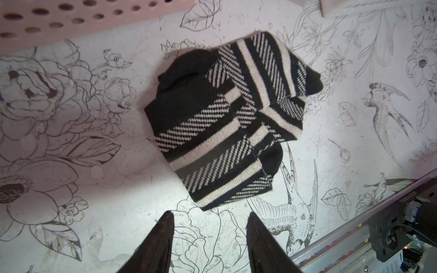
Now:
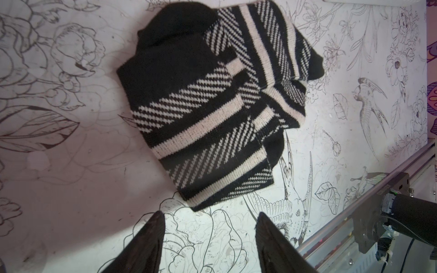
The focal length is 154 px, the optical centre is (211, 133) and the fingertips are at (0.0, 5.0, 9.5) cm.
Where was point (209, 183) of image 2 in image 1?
[213, 189]
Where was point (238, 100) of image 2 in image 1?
[235, 123]
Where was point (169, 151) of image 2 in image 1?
[181, 165]
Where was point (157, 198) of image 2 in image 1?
[175, 199]
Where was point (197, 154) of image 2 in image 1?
[203, 166]
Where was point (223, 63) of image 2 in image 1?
[222, 94]
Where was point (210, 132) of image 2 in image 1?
[212, 150]
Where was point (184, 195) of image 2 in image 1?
[194, 198]
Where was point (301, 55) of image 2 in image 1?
[296, 75]
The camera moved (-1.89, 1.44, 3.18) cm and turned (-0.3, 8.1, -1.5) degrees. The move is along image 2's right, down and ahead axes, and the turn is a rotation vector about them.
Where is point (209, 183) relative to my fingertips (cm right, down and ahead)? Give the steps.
In image 1: (213, 189)
Lens distortion: small
With the camera's turn undone = (213, 189) rotated by (0.3, -8.1, 1.5) degrees = (190, 188)
Parallax in x = 190 − 209 = -19 px
Pixels from centre = 190 − 211 = -21 px
Depth = (focal length × move right − pixels from centre × move ahead) ÷ parallax = (154 × (-1.89) − (-21) × 3.18) ÷ (-19) = (-291.06 − (-66.78)) ÷ (-19) = -224.28 ÷ (-19) = 11.8 cm
Right of the camera ≈ -0.1 cm
Down from the camera ≈ 3.6 cm
Offset = (right, down, depth) − fingertips = (-0.1, 3.6, 11.8) − (0.0, 5.0, 9.5) = (-0.1, -1.4, 2.3) cm
Between the fingers? no
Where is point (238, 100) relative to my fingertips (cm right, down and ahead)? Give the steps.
In image 1: (235, 123)
Lens distortion: small
With the camera's turn undone = (235, 123) rotated by (0.3, -8.1, 1.5) degrees = (213, 123)
Parallax in x = 213 − 238 = -25 px
Pixels from centre = 213 − 211 = 2 px
Depth = (focal length × move right − pixels from centre × move ahead) ÷ parallax = (154 × (-1.89) − 2 × 3.18) ÷ (-25) = (-291.06 − 6.36) ÷ (-25) = -297.42 ÷ (-25) = 11.9 cm
Right of the camera ≈ 2.1 cm
Down from the camera ≈ -2.4 cm
Offset = (right, down, depth) − fingertips = (2.1, -2.4, 11.9) − (0.0, 5.0, 9.5) = (2.1, -7.4, 2.4) cm
Between the fingers? no
